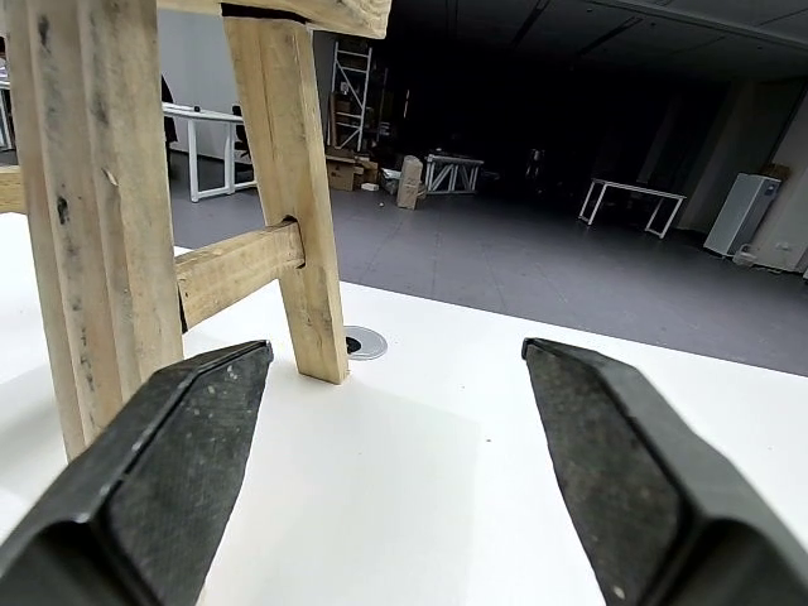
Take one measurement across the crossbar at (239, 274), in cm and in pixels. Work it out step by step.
Real span: about 2.8 cm
Edges: (229, 239), (246, 296)
Apparent span = sqrt((246 - 229)^2 + (296 - 239)^2) = 59 px
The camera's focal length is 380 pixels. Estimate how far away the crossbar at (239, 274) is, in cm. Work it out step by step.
Depth = focal length * real span / apparent span = 380 * 2.8 / 59 = 18.0 cm
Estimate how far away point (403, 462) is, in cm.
22.6
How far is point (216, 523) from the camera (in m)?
0.074
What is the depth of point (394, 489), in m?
0.208
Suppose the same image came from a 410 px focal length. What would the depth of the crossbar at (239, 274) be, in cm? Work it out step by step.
Depth = focal length * real span / apparent span = 410 * 2.8 / 59 = 19.5 cm
